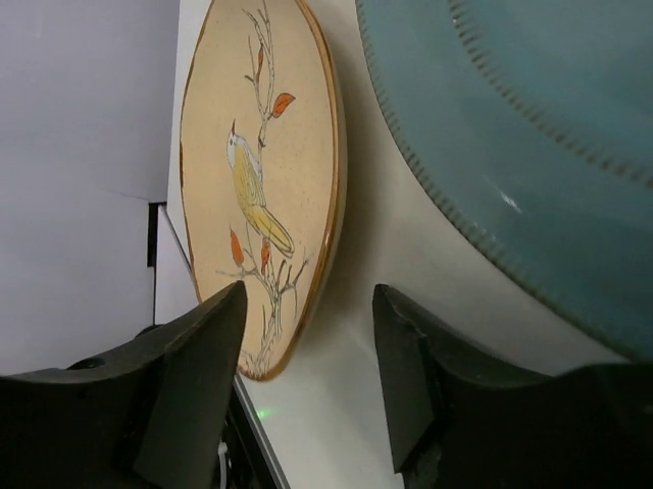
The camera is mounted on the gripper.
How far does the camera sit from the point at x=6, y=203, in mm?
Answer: Looks like 426 mm.
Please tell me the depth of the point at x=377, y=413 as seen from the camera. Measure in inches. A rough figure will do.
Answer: Roughly 6 in from the viewpoint.
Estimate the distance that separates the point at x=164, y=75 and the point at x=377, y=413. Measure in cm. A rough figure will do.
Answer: Around 42 cm, point to point.
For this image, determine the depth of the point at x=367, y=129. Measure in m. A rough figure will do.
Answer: The depth is 0.15 m.
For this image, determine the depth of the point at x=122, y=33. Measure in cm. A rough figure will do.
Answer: Maybe 39 cm.
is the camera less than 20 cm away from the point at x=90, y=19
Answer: Nope.
